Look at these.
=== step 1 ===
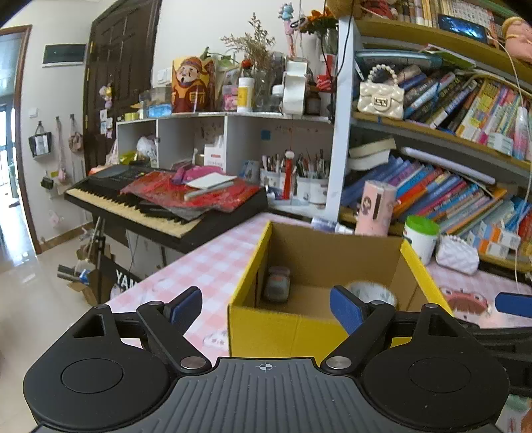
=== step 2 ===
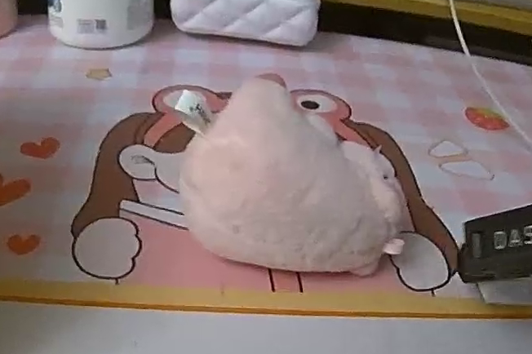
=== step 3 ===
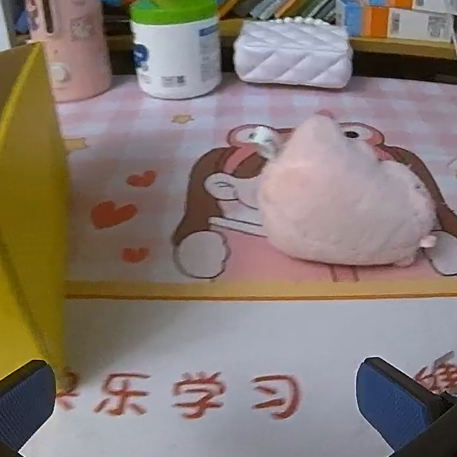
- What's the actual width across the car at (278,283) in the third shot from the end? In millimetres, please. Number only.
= 37
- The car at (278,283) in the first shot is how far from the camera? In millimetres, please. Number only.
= 380
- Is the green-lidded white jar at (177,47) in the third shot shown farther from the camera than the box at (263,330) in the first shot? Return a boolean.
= True
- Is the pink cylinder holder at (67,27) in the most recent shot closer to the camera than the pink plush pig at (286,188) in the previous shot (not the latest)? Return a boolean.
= False
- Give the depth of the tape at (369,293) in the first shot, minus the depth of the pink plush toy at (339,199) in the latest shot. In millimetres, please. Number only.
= 131
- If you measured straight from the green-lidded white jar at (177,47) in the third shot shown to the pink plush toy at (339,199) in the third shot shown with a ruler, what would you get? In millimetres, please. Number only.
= 284
